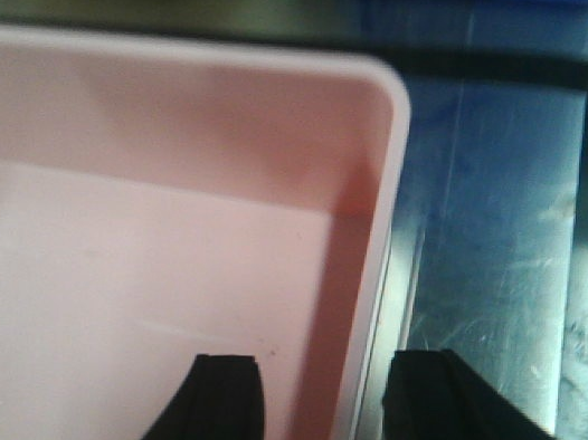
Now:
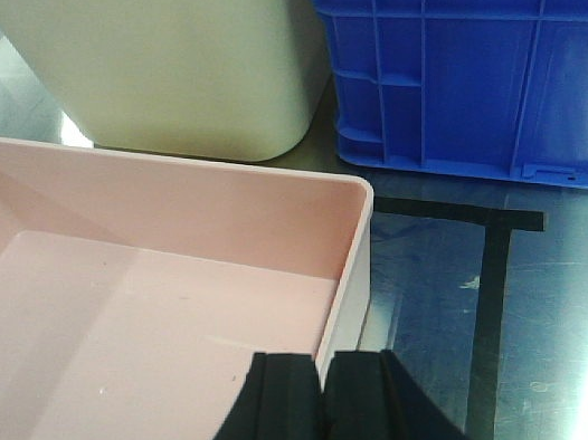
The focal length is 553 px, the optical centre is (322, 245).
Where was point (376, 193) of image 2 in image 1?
[394, 44]
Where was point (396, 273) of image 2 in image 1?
[432, 195]
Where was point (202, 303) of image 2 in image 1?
[124, 260]
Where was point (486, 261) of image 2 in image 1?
[586, 168]
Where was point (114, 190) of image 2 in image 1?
out of view
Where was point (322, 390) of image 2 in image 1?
on the gripper
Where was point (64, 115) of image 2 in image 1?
out of view
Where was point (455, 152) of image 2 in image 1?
out of view
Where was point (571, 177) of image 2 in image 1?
out of view
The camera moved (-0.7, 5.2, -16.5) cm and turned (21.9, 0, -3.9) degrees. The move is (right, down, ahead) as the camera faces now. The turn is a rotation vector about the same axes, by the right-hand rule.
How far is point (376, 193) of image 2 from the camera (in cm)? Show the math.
In image 1: (394, 44)
Lens distortion: small
With the camera's turn undone = (394, 44) rotated by (-21.9, 0, 3.9) degrees = (396, 268)
Parallax in y = 268 - 193 = 75 px
Pixels from centre = 268 - 245 = 23 px
Depth = (focal length * move down - pixels from centre * move ahead) / parallax = (553 * 5.2 - 23 * (-16.5)) / 75 = (2875.6 - (-379.5)) / 75 = 3255.1 / 75 = 43.4 cm
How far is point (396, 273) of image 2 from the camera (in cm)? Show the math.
In image 1: (432, 195)
Lens distortion: small
With the camera's turn undone = (432, 195) rotated by (-21.9, 0, 3.9) degrees = (432, 419)
Parallax in y = 419 - 273 = 146 px
Pixels from centre = 419 - 245 = 174 px
Depth = (focal length * move down - pixels from centre * move ahead) / parallax = (553 * 5.2 - 174 * (-16.5)) / 146 = (2875.6 - (-2871)) / 146 = 5746.6 / 146 = 39.4 cm
